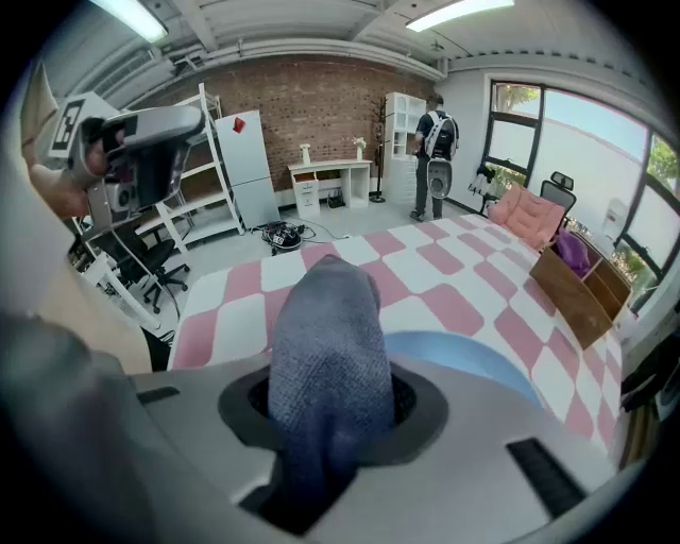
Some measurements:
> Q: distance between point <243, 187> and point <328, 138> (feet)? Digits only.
5.2
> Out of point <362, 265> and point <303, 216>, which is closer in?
point <362, 265>
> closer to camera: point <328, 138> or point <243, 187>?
point <243, 187>
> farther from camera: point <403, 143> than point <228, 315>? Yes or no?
Yes
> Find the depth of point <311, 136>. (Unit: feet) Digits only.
6.9
